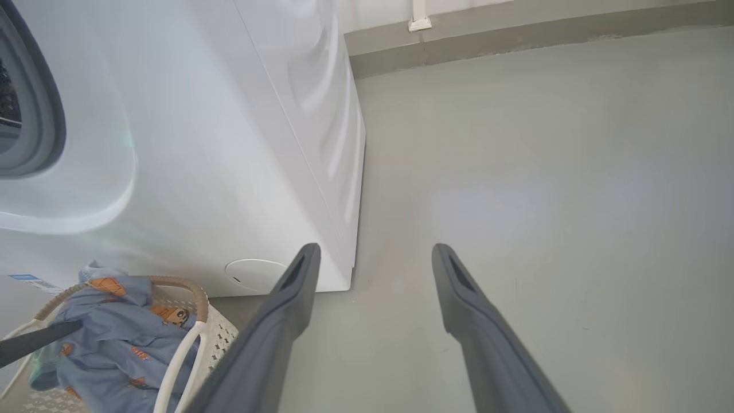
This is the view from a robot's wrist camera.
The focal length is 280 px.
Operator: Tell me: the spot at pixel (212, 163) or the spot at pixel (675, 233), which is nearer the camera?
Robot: The spot at pixel (212, 163).
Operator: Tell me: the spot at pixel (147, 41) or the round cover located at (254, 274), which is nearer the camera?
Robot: The spot at pixel (147, 41).
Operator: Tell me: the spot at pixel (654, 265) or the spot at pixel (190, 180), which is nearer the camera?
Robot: The spot at pixel (190, 180).
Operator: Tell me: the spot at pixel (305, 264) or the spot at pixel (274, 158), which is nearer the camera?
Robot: The spot at pixel (305, 264).
